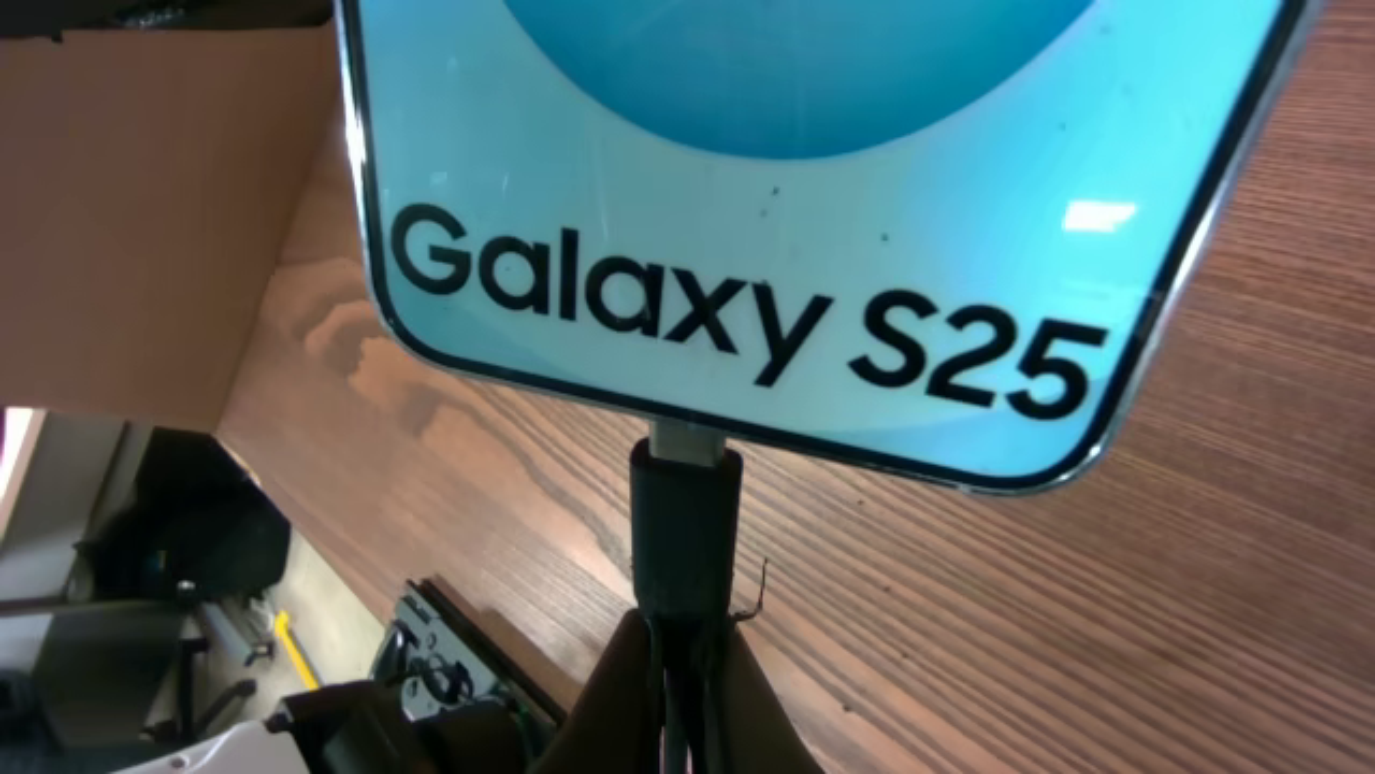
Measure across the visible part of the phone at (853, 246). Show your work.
True size ≈ 6.9 cm
Edge pixels: (366, 246), (1202, 246)
Size in the image = 1202 - 366 = 836 px
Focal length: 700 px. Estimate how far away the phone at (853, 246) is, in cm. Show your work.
Distance from the camera = focal length × true size / size in the image = 700 × 6.9 / 836 = 5.8 cm
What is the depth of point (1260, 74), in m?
0.045
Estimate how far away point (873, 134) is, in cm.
5.1
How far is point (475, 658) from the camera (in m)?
0.443
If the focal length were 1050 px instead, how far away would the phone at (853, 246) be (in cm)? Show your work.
Distance from the camera = focal length × true size / size in the image = 1050 × 6.9 / 836 = 8.7 cm
